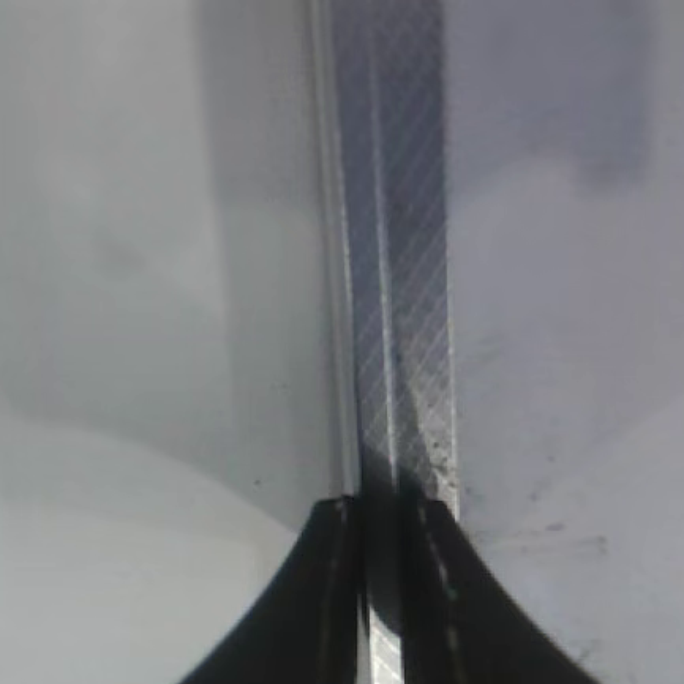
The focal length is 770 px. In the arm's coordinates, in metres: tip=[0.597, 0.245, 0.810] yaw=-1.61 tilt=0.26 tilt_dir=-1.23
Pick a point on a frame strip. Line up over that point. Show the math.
Frame strip: pixel (397, 315)
Spot straight below the gripper: (359, 512)
Offset right in the picture ≈ 0.006 m
Offset up in the picture ≈ 0.034 m
Picture right, in the arm's axes = (cos(yaw), sin(yaw)) = (cos(-1.61), sin(-1.61)) = (-0.039, -0.999)
Picture up, in the arm's axes = (-sin(yaw), cos(yaw)) = (0.999, -0.039)
Move = offset right × picture right + offset up × picture up = 0.006 × (-0.039, -0.999) + 0.034 × (0.999, -0.039) = (0.034, -0.007) m
Goal = tip + move = (0.597, 0.245) + (0.034, -0.007) = (0.631, 0.238) m
Length of the move = √(0.034² + (-0.007)²) = 0.035 m
Already lined up (within 0.02 m)? 0.035 ≥ 0.02, so no
